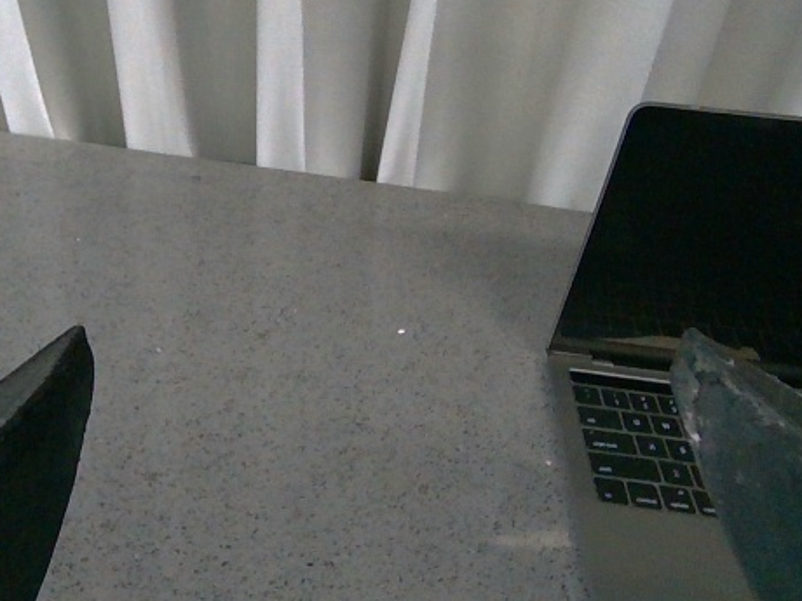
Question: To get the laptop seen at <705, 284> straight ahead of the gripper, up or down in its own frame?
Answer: Down

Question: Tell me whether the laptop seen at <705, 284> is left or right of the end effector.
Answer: Right

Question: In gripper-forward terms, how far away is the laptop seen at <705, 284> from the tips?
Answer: Around 11.1 in

